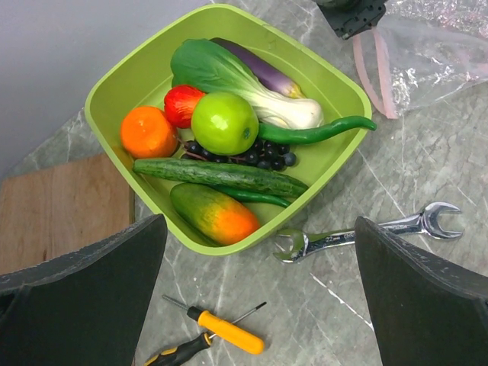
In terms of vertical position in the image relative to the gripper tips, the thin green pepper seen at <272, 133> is further up.
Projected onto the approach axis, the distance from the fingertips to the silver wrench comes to 5 inches.
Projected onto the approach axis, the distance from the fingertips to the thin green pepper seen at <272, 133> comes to 9 inches.
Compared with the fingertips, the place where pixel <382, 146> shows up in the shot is higher.
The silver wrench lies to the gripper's right.
